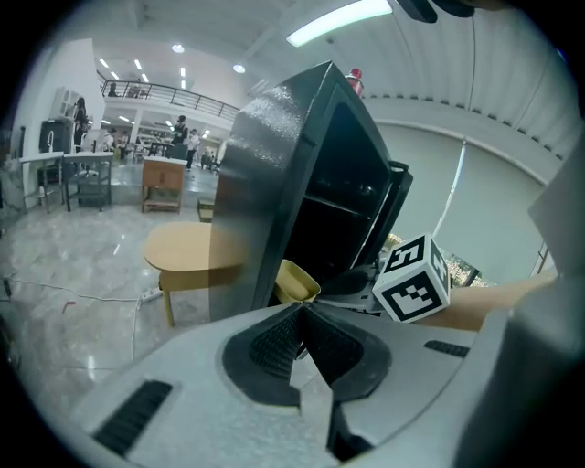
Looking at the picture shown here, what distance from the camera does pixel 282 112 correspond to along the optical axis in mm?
149

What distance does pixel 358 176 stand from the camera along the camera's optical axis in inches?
14.88

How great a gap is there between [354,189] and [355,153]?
135 mm

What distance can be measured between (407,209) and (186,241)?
2508 mm

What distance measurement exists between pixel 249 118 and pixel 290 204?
8.89 inches

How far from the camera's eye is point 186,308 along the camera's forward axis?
66.8cm

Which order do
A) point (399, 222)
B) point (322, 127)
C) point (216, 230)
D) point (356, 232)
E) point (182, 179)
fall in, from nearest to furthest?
point (322, 127), point (216, 230), point (356, 232), point (182, 179), point (399, 222)

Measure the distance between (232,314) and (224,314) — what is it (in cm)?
9.5

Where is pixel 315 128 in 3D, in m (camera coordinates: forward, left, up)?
(0.129, -0.022, 0.116)

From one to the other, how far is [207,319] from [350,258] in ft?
2.870

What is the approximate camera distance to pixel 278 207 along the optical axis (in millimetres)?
156

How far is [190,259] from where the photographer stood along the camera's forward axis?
52.5cm

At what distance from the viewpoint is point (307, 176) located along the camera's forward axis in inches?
6.09

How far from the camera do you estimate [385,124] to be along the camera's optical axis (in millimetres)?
1758

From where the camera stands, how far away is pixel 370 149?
0.792ft

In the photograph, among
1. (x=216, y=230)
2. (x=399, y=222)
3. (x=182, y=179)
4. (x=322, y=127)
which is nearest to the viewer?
(x=322, y=127)

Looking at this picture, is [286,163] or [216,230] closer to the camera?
[286,163]

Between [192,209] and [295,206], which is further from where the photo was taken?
[192,209]

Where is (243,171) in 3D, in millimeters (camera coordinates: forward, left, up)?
(227, 94, 113)

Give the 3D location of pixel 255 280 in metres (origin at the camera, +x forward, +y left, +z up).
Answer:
(0.196, 0.060, -0.069)

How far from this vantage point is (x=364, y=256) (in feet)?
1.378

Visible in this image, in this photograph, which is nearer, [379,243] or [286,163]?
[286,163]

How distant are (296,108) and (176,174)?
2.159 m
